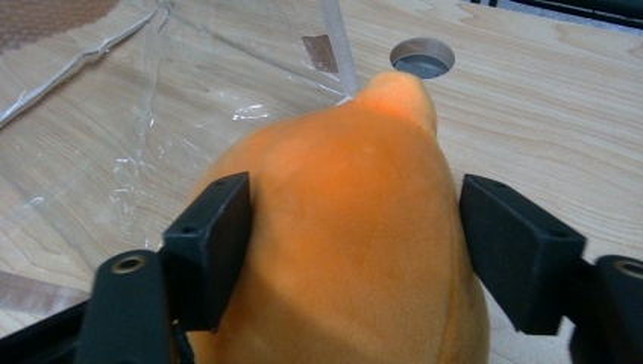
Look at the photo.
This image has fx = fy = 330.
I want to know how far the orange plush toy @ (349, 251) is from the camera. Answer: 8.1 cm
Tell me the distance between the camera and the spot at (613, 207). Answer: 18.0 cm
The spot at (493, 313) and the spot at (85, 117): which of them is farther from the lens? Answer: the spot at (85, 117)
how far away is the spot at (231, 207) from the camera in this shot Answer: 8.0 cm
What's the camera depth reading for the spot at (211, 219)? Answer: 7.1 cm
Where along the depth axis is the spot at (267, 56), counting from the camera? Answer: 28.4 cm
